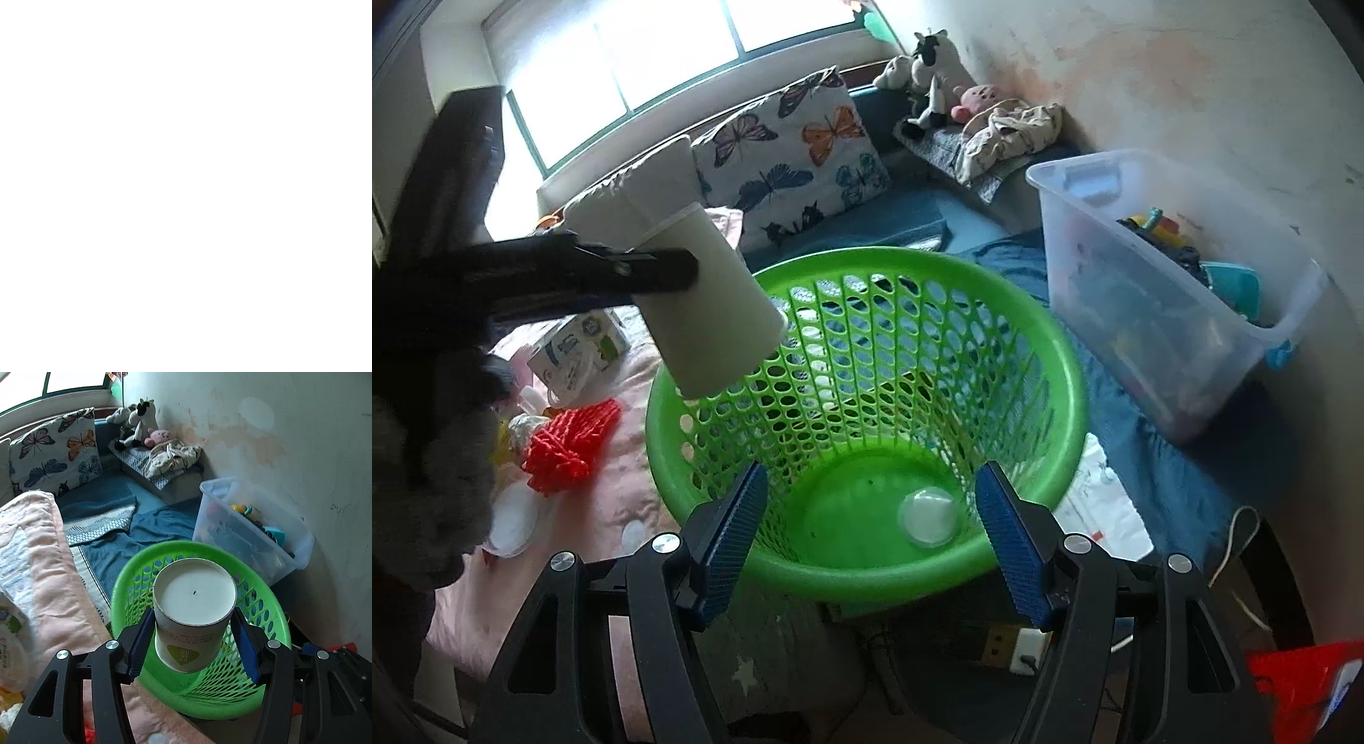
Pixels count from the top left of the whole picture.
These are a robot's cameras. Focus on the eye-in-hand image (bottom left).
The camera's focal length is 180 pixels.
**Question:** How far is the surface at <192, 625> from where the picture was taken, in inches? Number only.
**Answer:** 3.5

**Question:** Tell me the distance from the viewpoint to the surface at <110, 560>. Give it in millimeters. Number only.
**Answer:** 590

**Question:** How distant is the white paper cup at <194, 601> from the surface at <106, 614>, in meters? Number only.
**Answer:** 0.462

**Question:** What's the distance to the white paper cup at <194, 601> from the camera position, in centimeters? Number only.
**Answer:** 9.9

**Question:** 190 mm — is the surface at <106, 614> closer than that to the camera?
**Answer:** nope

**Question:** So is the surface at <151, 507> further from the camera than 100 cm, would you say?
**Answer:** nope

